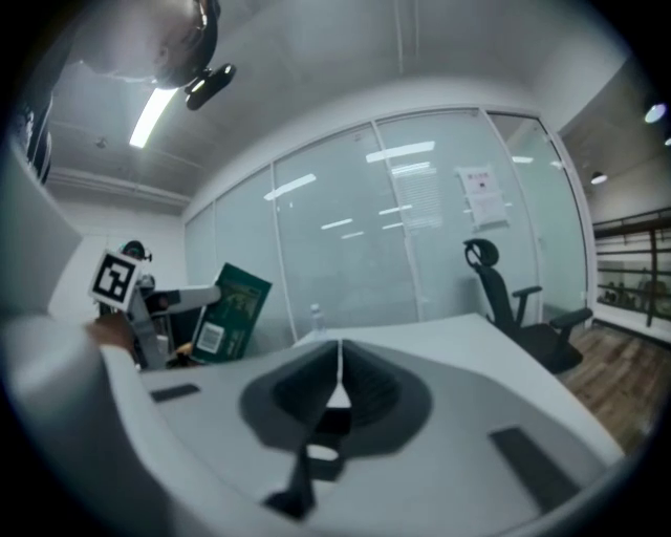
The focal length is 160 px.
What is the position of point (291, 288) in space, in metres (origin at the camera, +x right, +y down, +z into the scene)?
(-0.417, 0.203, 1.381)

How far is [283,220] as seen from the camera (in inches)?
55.30

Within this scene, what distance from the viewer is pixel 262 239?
1495mm

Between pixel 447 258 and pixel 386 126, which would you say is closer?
pixel 447 258

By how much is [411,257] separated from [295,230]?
0.991 metres

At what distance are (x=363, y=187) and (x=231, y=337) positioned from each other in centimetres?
125.5

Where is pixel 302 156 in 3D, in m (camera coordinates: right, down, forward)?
(-0.350, -1.076, 1.342)

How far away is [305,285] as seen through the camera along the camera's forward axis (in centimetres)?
133.2

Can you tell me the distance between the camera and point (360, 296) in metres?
1.180

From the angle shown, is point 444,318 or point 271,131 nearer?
point 444,318

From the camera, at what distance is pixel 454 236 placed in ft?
3.136

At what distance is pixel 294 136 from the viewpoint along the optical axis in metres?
1.398

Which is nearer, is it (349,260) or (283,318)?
(349,260)

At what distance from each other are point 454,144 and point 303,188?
1.354 m

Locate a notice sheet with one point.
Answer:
(483, 195)

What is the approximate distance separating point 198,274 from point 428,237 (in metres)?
3.000

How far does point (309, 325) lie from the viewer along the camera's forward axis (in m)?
1.326

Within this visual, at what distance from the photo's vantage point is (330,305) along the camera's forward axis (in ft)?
4.131
